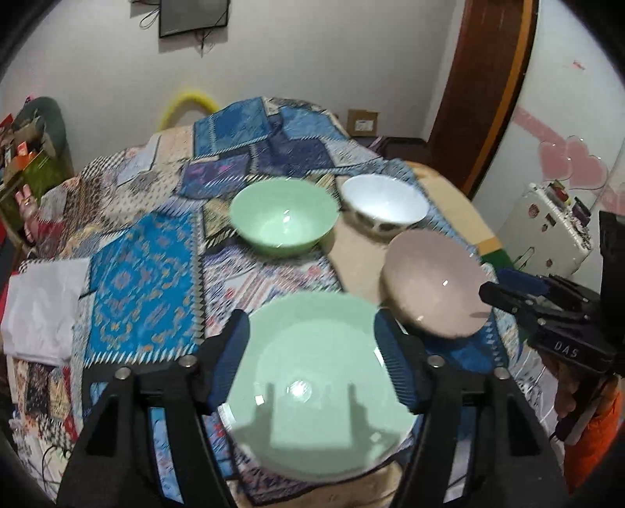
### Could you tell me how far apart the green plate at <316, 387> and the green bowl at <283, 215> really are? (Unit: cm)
around 25.3 cm

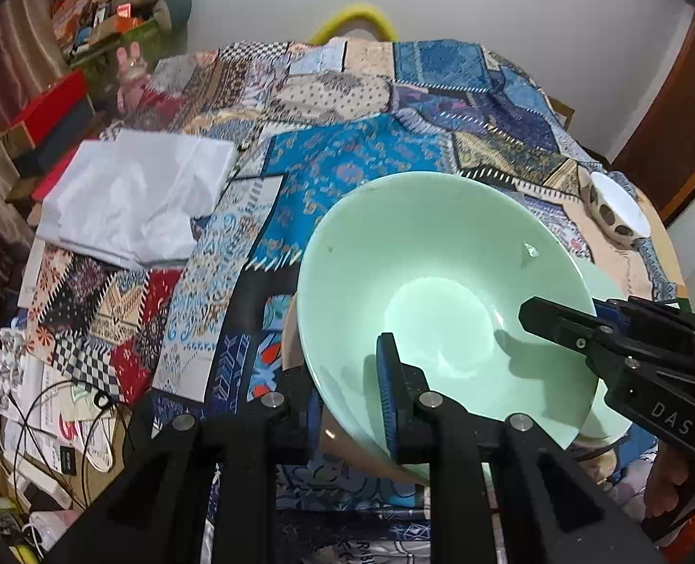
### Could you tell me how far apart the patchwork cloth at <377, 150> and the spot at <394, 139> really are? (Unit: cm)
around 4.4 cm

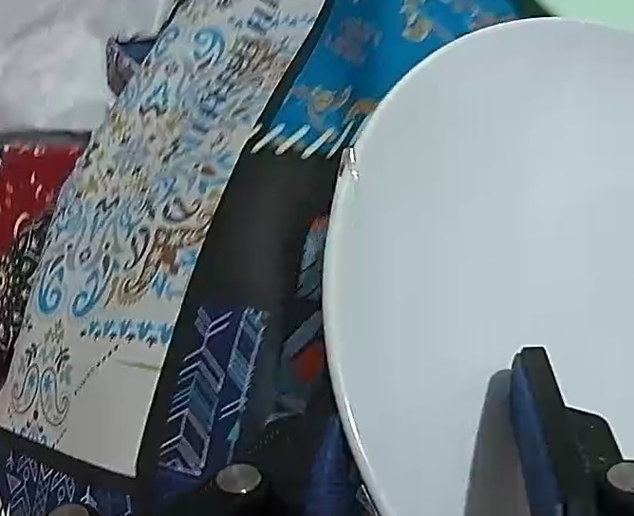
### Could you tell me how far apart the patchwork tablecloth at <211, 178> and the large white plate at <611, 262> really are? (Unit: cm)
around 14.5 cm

